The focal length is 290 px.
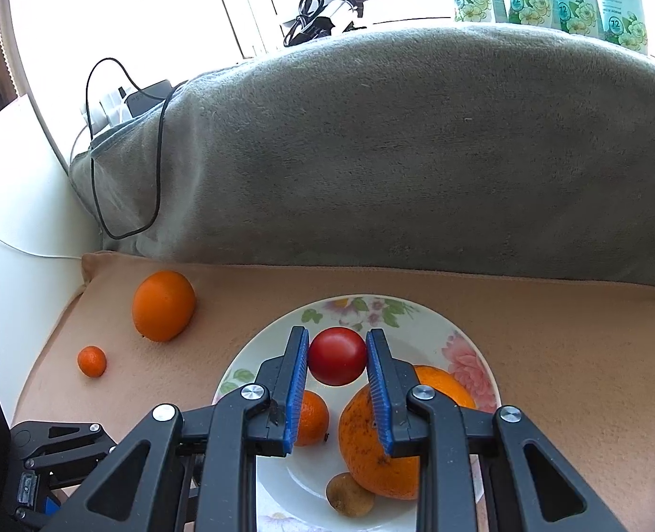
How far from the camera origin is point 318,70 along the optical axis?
13.2 centimetres

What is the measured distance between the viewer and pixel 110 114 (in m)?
0.254

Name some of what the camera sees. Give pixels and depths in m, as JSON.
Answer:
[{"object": "tiny tangerine", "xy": [92, 360], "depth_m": 0.249}, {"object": "peach fleece-covered counter", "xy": [569, 343], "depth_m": 0.148}, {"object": "brownish round fruit", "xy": [349, 493], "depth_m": 0.117}, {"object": "small tangerine", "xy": [314, 416], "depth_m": 0.151}, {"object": "red cherry tomato", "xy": [337, 356], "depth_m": 0.109}, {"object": "white floral-rimmed ceramic plate", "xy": [472, 357], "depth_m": 0.150}]

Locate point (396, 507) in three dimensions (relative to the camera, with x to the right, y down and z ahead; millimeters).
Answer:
(36, 132, 116)

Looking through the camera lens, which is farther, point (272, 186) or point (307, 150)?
point (272, 186)

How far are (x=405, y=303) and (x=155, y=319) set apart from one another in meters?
0.223

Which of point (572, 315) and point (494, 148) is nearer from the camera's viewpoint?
point (494, 148)

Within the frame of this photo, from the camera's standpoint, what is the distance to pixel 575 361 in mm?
139

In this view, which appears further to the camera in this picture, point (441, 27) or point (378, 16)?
point (378, 16)

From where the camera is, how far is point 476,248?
18.9 centimetres

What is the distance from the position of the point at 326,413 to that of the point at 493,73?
0.673ft

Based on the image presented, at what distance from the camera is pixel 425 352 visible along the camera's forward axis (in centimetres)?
17.4

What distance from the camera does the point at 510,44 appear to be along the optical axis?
88 mm

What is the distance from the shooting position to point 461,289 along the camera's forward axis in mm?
206

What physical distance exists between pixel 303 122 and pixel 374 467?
181mm

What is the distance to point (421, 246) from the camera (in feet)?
0.673

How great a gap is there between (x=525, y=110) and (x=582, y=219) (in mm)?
84

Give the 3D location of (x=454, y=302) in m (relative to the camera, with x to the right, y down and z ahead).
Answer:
(0.094, 0.027, 0.201)
